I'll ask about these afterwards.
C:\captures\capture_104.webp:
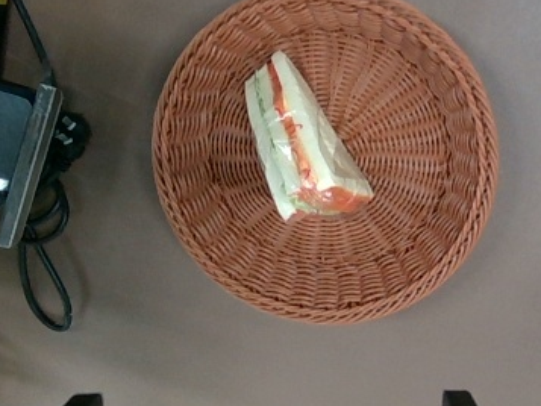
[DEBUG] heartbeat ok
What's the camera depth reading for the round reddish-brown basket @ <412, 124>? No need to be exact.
511 mm or so.

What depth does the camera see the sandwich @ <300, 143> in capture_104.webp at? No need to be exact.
The sandwich @ <300, 143> in capture_104.webp sits about 445 mm away.

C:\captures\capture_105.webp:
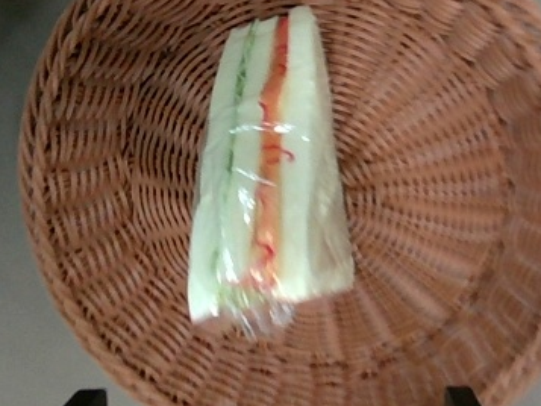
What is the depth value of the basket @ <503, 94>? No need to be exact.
The basket @ <503, 94> sits about 281 mm away.

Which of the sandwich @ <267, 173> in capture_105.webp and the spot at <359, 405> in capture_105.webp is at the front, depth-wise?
The sandwich @ <267, 173> in capture_105.webp is nearer.

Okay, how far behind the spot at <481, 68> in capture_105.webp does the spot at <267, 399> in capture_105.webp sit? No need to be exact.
71 mm.

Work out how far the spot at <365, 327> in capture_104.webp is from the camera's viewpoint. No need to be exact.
It's roughly 588 mm from the lens.

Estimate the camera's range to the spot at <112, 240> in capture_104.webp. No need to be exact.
About 627 mm.

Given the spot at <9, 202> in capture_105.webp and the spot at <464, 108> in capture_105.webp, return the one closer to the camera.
the spot at <464, 108> in capture_105.webp

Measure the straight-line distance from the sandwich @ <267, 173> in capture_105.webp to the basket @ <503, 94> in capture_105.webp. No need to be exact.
That's roughly 132 mm.

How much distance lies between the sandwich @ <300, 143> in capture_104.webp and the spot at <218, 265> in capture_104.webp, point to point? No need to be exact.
They're about 162 mm apart.

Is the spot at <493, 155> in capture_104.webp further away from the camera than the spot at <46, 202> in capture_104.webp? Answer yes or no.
no

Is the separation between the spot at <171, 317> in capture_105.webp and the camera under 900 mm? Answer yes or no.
yes

